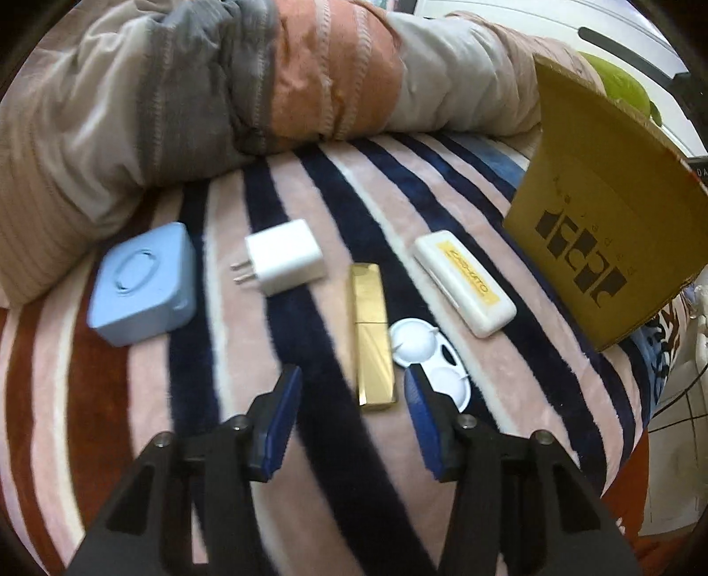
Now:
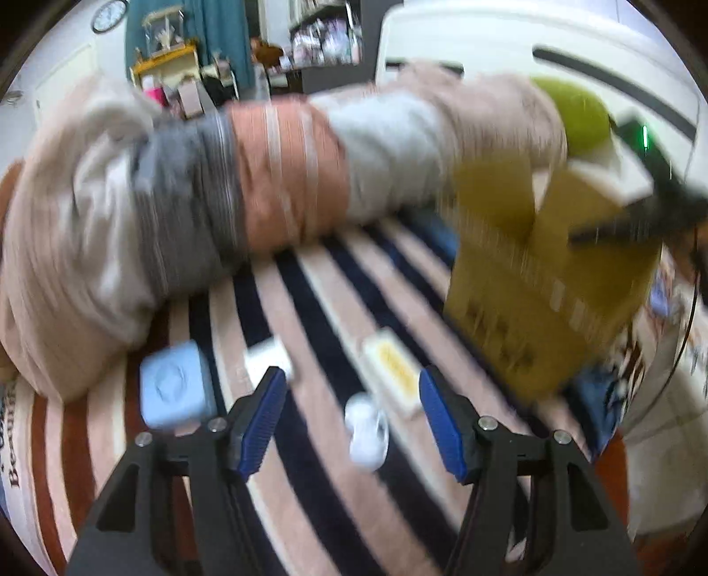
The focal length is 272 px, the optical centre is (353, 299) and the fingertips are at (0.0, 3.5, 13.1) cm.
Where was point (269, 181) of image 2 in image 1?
[311, 55]
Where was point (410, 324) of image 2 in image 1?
[469, 233]
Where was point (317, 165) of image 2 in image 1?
[369, 50]
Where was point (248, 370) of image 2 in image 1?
[250, 256]
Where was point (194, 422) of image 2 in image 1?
[158, 318]
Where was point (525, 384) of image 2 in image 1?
[596, 323]
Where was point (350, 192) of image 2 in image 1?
[400, 89]
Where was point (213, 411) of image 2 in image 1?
[189, 306]
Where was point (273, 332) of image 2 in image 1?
[291, 218]
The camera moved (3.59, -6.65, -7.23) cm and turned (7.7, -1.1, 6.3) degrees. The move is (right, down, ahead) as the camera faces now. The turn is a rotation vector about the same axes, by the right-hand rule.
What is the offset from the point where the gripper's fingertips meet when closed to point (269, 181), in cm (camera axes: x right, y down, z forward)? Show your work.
Match in image 1: (311, 55)
Lens distortion: too large to triangulate
Depth by eye ≈ 28.4 cm
Right of the camera ≈ -9.7 cm
Down from the camera ≈ -13.7 cm
Offset = (right, down, depth) - fingertips = (-9.7, -13.7, 28.4) - (0.0, 3.5, 13.1) = (-9.7, -17.2, 15.3) cm
Would closing now pinch that exact spot? no
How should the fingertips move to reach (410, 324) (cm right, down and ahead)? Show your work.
Match in image 1: (469, 233)
Lens distortion: too large to triangulate
Depth by eye ≈ 29.1 cm
Right of the camera = (x - centre x) × depth / focal length = (410 - 353) × 29.1 / 272 = 6.1 cm
Down from the camera = (y - centre y) × depth / focal length = (324 - 299) × 29.1 / 272 = 2.7 cm
Offset = (right, down, depth) - fingertips = (6.1, 2.7, 29.1) - (0.0, 3.5, 13.1) = (6.1, -0.8, 16.0) cm
Would closing now pinch that exact spot? no
